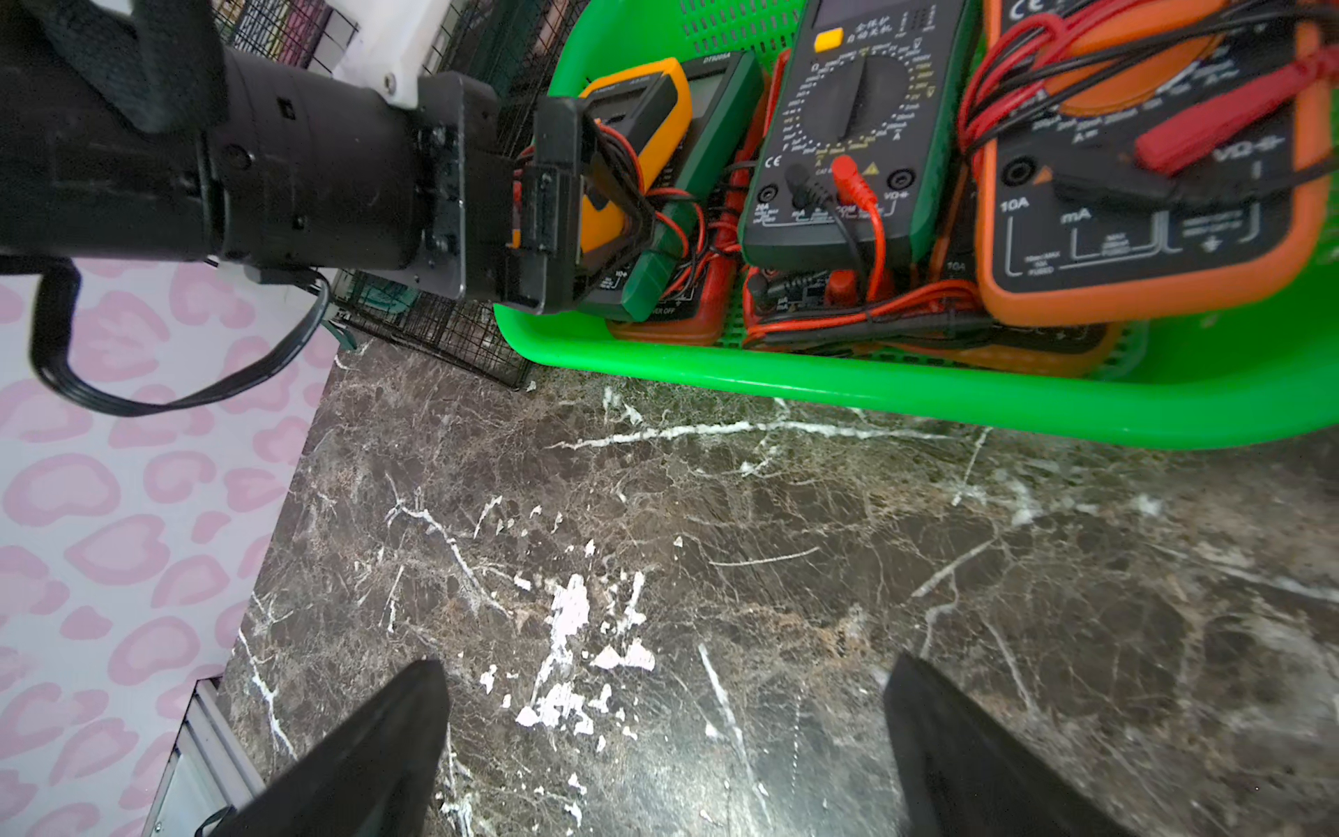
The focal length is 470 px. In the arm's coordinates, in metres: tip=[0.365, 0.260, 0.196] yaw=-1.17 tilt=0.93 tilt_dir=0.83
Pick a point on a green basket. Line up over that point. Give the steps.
Green basket: pixel (1197, 388)
Going straight down, the gripper lands at: (839, 639)
Offset right in the image ~ 0.122 m
Offset up in the image ~ 0.069 m
Image right, in the arm's axes = (cos(yaw), sin(yaw)) = (cos(-1.17), sin(-1.17)) = (0.390, -0.921)
Image up, in the arm's axes = (-sin(yaw), cos(yaw)) = (0.921, 0.390)
Move = offset right * image right + offset up * image up = 0.122 * (0.390, -0.921) + 0.069 * (0.921, 0.390) = (0.111, -0.085) m
New position = tip + move = (0.365, 0.260) + (0.111, -0.085) = (0.476, 0.175) m
Distance to move = sqrt(0.111**2 + (-0.085)**2) = 0.140 m
Lined up before the move (within 0.02 m)? 0.140 >= 0.02, so no
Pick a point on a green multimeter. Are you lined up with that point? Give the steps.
Green multimeter: pixel (722, 77)
Going straight down, the gripper lands at: (839, 639)
Offset right in the image ~ -0.016 m
Offset up in the image ~ 0.295 m
Image right, in the arm's axes = (cos(yaw), sin(yaw)) = (cos(-1.17), sin(-1.17)) = (0.390, -0.921)
Image up, in the arm's axes = (-sin(yaw), cos(yaw)) = (0.921, 0.390)
Move = offset right * image right + offset up * image up = -0.016 * (0.390, -0.921) + 0.295 * (0.921, 0.390) = (0.265, 0.130) m
New position = tip + move = (0.365, 0.260) + (0.265, 0.130) = (0.630, 0.390) m
Distance to move = sqrt(0.265**2 + 0.130**2) = 0.295 m
Lined up (within 0.02 m)? 0.295 >= 0.02, so no
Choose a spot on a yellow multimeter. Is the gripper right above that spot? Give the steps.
Yellow multimeter: pixel (639, 100)
Going straight down, the gripper lands at: (839, 639)
Offset right in the image ~ -0.048 m
Offset up in the image ~ 0.250 m
Image right, in the arm's axes = (cos(yaw), sin(yaw)) = (cos(-1.17), sin(-1.17)) = (0.390, -0.921)
Image up, in the arm's axes = (-sin(yaw), cos(yaw)) = (0.921, 0.390)
Move = offset right * image right + offset up * image up = -0.048 * (0.390, -0.921) + 0.250 * (0.921, 0.390) = (0.212, 0.142) m
New position = tip + move = (0.365, 0.260) + (0.212, 0.142) = (0.577, 0.402) m
Distance to move = sqrt(0.212**2 + 0.142**2) = 0.255 m
Lined up (within 0.02 m)? 0.255 >= 0.02, so no
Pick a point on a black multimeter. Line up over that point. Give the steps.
Black multimeter: pixel (876, 74)
Going straight down, the gripper lands at: (839, 639)
Offset right in the image ~ 0.061 m
Offset up in the image ~ 0.219 m
Image right, in the arm's axes = (cos(yaw), sin(yaw)) = (cos(-1.17), sin(-1.17)) = (0.390, -0.921)
Image up, in the arm's axes = (-sin(yaw), cos(yaw)) = (0.921, 0.390)
Move = offset right * image right + offset up * image up = 0.061 * (0.390, -0.921) + 0.219 * (0.921, 0.390) = (0.225, 0.029) m
New position = tip + move = (0.365, 0.260) + (0.225, 0.029) = (0.590, 0.289) m
Distance to move = sqrt(0.225**2 + 0.029**2) = 0.227 m
Lined up before the move (within 0.02 m)? 0.227 >= 0.02, so no
